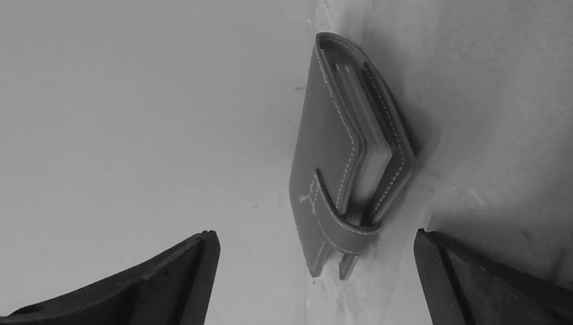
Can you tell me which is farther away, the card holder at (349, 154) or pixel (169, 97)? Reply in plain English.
Farther: pixel (169, 97)
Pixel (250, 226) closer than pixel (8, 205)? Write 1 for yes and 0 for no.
0
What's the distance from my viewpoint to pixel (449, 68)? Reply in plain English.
Estimated at 123 mm.
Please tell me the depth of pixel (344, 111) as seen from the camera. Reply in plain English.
Somewhere near 146 mm.
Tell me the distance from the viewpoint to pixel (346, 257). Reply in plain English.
Roughly 198 mm from the viewpoint.
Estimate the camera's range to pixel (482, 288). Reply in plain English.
Depth: 89 mm.
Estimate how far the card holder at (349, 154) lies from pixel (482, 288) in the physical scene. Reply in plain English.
Roughly 70 mm in a straight line.
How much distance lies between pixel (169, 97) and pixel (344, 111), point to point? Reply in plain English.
It comes to 101 mm.
